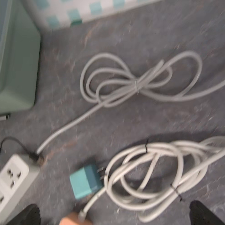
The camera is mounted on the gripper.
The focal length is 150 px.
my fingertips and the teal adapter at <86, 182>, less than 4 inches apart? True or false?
False.
